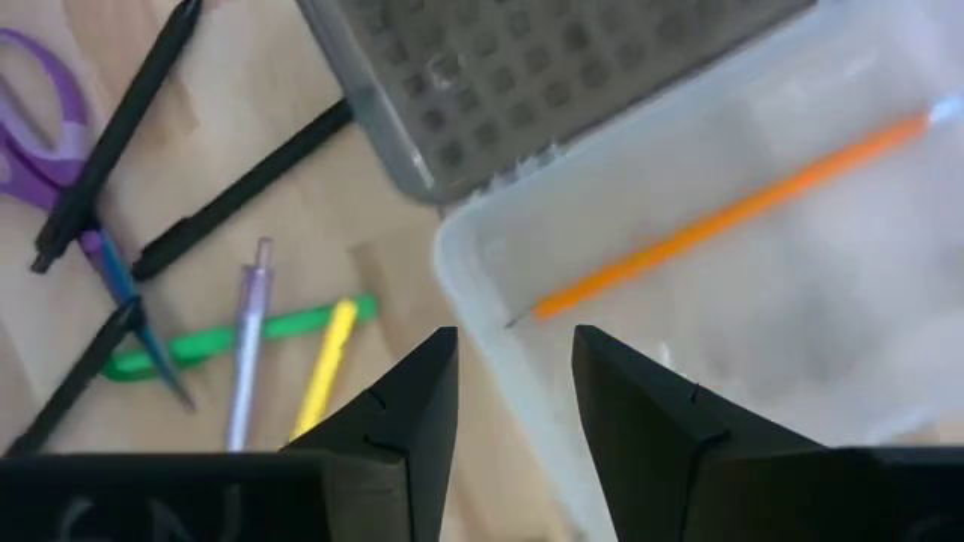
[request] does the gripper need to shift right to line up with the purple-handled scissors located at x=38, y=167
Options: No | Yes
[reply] No
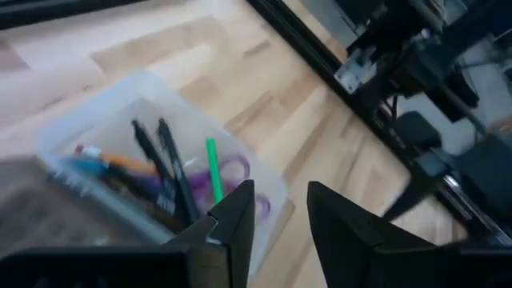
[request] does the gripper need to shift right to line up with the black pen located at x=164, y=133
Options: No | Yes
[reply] No
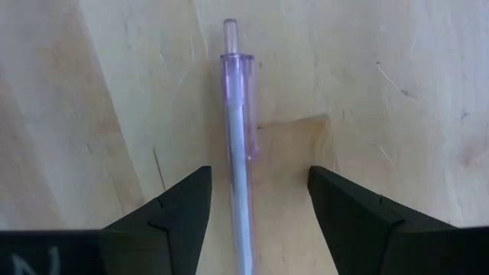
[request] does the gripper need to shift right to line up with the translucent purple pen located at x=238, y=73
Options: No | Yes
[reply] No
